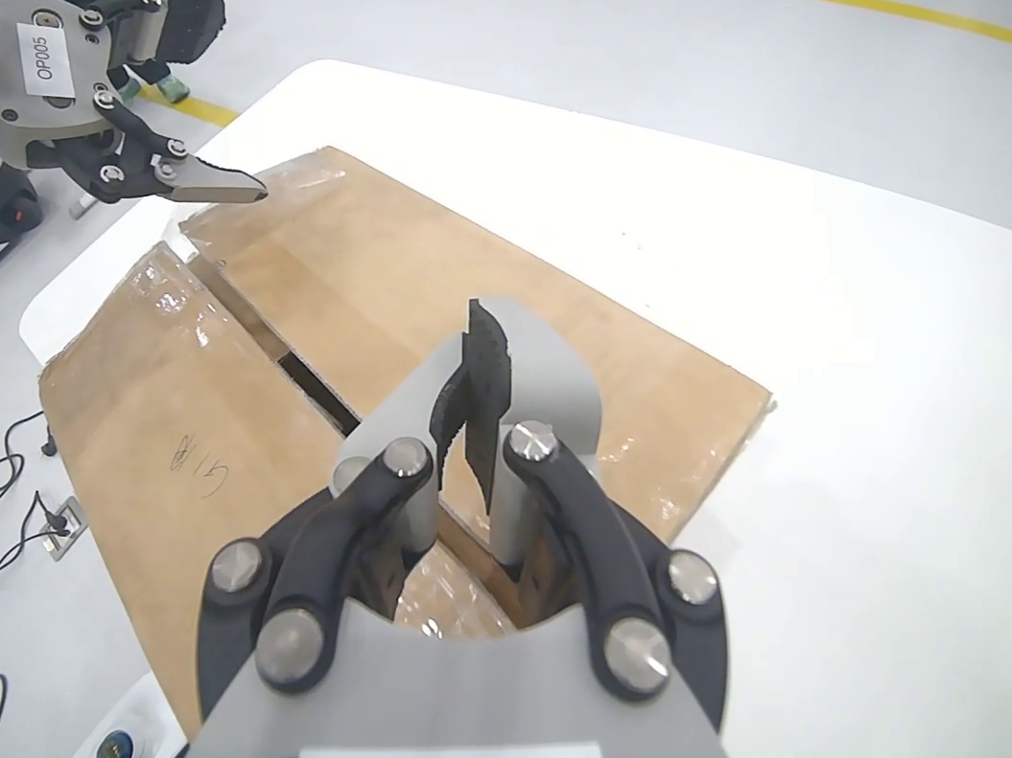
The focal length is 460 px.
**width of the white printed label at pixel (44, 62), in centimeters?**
1.8 centimeters

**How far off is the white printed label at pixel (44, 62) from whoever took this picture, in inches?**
7.3 inches

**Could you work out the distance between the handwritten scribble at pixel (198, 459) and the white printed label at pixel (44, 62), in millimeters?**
188 millimeters

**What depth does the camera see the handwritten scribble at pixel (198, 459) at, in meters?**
0.206 meters

